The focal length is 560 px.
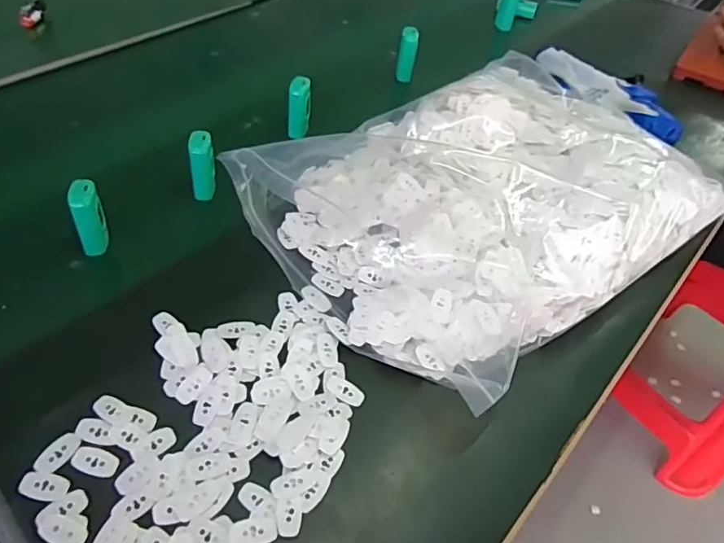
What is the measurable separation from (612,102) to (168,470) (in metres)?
0.710

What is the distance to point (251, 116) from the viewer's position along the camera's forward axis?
69.4 centimetres

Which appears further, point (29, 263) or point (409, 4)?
point (409, 4)

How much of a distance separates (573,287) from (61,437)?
0.417m

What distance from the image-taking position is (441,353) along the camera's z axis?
460 mm

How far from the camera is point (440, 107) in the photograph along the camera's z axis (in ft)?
2.100

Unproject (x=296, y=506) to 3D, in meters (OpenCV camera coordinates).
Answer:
(-0.045, 0.158, 0.376)

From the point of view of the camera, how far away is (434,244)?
20.04 inches

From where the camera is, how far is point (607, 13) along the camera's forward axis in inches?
46.53

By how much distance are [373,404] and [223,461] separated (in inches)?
4.74

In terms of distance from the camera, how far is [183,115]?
0.692 meters

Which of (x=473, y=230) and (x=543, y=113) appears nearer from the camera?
(x=473, y=230)

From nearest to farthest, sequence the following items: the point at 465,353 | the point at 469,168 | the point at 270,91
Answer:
the point at 465,353
the point at 469,168
the point at 270,91

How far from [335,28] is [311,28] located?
3.9cm

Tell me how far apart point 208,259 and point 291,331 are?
111mm

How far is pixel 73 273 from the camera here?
0.482 meters

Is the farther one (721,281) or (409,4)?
(721,281)

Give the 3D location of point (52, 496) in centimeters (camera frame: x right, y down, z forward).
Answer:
(-20.2, 14.6, 35.5)

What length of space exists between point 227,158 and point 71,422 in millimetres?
277

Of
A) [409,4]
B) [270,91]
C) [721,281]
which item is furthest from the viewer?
[721,281]

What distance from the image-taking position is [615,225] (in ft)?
1.687

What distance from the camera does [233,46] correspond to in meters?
0.816

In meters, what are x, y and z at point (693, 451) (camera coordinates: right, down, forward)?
(0.644, 0.350, 1.137)
